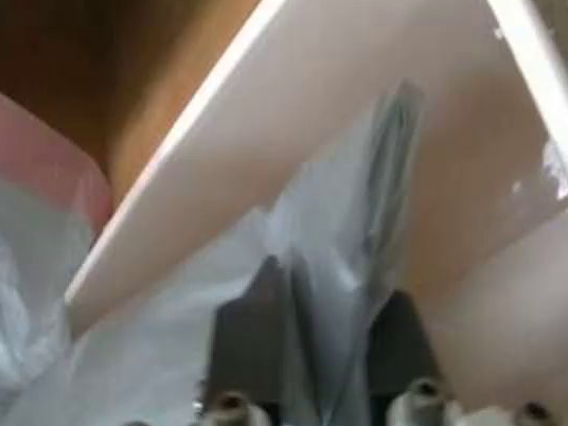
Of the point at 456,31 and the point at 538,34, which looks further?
the point at 456,31

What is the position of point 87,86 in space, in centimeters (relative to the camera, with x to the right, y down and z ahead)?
(-26.8, -13.0, 70.2)

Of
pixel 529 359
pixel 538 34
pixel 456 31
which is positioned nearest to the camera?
pixel 538 34

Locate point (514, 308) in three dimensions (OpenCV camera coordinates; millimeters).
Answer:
(161, 50, 359)

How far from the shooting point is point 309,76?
17.2 centimetres

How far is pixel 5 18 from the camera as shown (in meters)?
0.658

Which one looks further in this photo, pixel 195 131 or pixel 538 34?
pixel 195 131

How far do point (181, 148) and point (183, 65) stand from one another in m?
0.414

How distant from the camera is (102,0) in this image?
70.7 centimetres

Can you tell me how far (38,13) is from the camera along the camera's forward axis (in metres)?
0.691

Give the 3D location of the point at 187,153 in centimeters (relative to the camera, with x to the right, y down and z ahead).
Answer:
(-3.4, -1.6, 18.1)

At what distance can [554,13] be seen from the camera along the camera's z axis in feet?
1.212

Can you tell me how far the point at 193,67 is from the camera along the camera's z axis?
56.0 centimetres

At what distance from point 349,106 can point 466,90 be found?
0.048 meters

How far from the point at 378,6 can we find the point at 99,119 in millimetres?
610

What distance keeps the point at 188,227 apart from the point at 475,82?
0.398ft

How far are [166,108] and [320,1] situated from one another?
466 mm

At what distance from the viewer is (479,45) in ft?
0.578

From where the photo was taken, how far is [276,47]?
0.512 feet

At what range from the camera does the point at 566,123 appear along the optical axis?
97mm

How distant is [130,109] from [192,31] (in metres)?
0.135

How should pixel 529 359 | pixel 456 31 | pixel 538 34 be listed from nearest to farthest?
pixel 538 34 → pixel 456 31 → pixel 529 359
